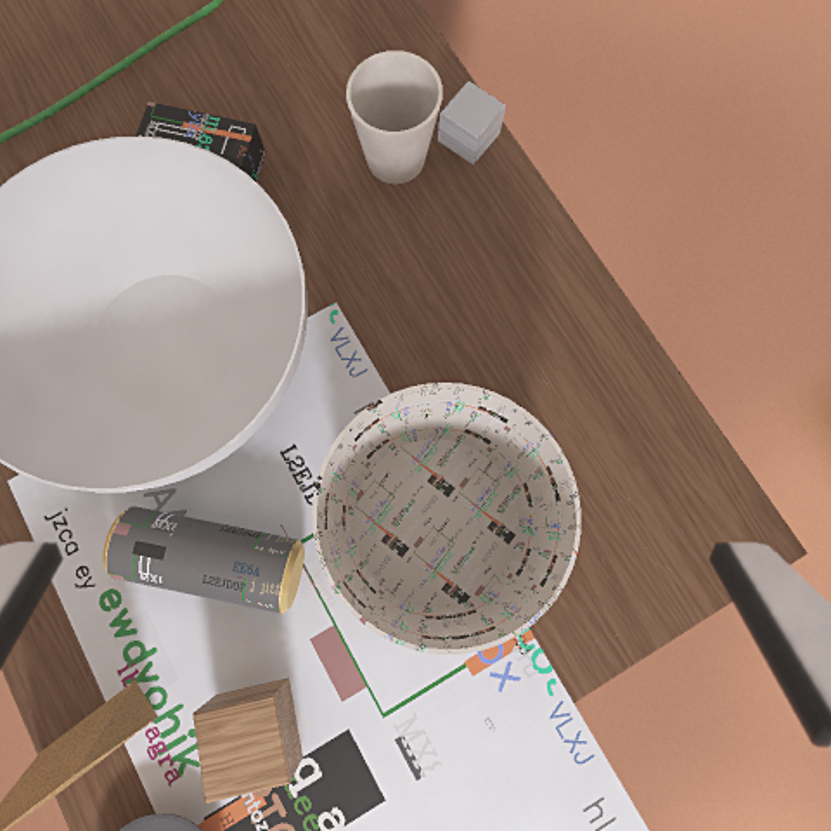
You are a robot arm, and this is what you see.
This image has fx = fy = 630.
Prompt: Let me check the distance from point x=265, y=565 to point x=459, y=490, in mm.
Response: 156 mm.

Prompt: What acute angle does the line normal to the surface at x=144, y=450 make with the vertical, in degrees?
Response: 35 degrees.

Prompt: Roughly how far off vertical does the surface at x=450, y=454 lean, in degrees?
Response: 90 degrees.

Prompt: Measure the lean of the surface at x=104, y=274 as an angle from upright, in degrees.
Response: 62 degrees.

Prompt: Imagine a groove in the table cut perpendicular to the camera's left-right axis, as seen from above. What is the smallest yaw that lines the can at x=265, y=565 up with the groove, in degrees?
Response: 84 degrees.

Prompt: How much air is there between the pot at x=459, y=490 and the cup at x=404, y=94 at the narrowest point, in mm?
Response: 205 mm.

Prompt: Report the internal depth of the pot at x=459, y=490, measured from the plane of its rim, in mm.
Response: 120 mm.

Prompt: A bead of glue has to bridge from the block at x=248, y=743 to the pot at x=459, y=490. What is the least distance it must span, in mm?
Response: 85 mm.

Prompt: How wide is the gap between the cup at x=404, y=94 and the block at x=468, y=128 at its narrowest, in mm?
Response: 10 mm.

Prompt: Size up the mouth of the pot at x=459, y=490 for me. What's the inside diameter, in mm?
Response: 151 mm.

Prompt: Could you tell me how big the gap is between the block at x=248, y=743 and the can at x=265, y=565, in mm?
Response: 48 mm.

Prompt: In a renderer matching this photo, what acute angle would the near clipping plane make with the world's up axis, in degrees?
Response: 78 degrees.

